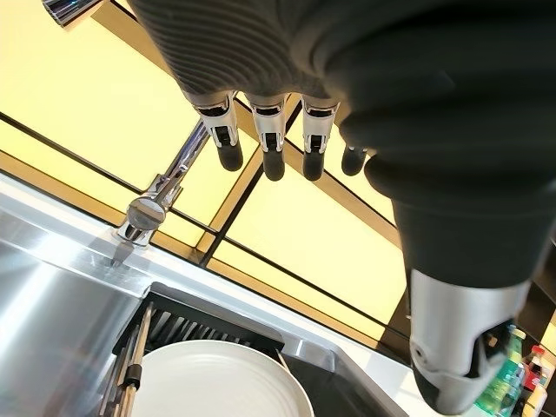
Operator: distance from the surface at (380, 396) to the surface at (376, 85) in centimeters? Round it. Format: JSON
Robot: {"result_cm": 48}
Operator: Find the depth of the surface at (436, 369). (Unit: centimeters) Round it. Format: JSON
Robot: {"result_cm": 7}
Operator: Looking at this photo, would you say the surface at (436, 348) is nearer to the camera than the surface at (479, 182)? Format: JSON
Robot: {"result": false}
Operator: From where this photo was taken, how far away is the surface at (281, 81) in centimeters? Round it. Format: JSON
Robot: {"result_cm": 8}
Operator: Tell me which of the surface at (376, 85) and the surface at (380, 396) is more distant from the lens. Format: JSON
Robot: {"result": "surface at (380, 396)"}
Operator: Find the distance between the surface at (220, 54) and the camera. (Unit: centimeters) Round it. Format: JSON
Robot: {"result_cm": 7}
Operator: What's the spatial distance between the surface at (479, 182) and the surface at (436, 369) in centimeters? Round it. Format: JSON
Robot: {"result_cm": 5}
